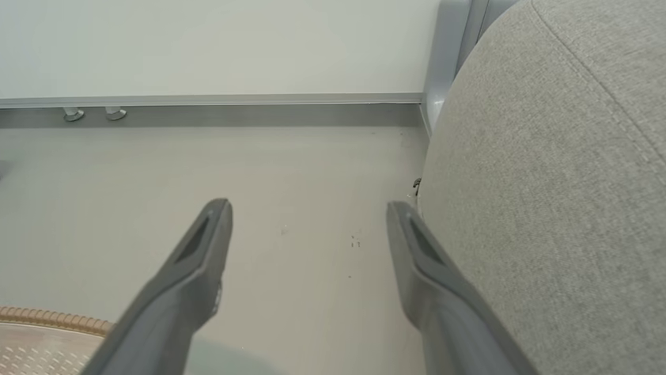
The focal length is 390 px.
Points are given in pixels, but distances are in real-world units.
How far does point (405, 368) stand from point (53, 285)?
425 mm

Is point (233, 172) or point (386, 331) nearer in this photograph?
point (386, 331)

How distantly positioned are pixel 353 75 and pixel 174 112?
1.136 ft

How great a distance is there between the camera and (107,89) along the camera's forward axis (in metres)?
0.601

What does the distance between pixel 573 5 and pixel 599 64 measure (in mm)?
69

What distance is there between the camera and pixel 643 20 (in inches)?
8.01

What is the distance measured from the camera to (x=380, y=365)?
1.301ft

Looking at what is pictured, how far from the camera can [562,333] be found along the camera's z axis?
157 millimetres

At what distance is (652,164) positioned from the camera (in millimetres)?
152

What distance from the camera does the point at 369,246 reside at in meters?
0.498

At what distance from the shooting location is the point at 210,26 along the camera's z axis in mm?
534

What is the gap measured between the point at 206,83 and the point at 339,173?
0.842 ft

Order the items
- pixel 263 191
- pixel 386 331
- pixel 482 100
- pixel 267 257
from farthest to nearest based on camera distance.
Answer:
pixel 263 191 > pixel 267 257 > pixel 386 331 > pixel 482 100

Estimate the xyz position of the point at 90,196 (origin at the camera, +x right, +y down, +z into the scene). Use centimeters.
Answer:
(-36.5, 1.4, 55.0)

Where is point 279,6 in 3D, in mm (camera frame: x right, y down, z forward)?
(-72, -248, 518)

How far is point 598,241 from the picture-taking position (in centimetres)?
15.4
